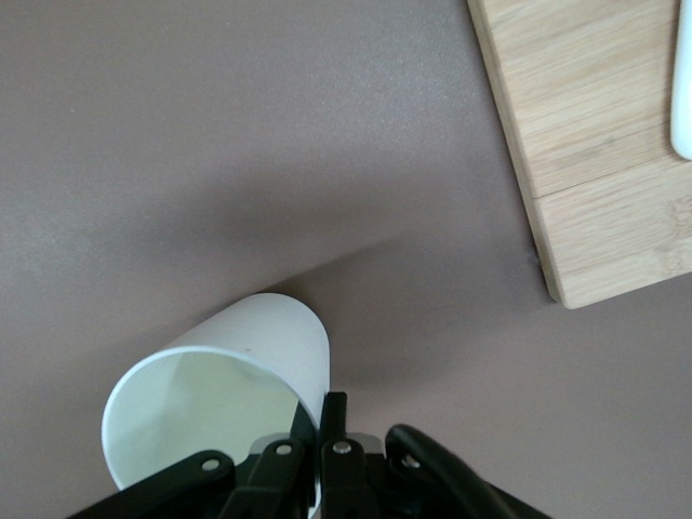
<question>Tell me if the cup is nearer to the camera than 4 inches.</question>
<answer>no</answer>
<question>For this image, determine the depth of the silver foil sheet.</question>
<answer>not visible</answer>
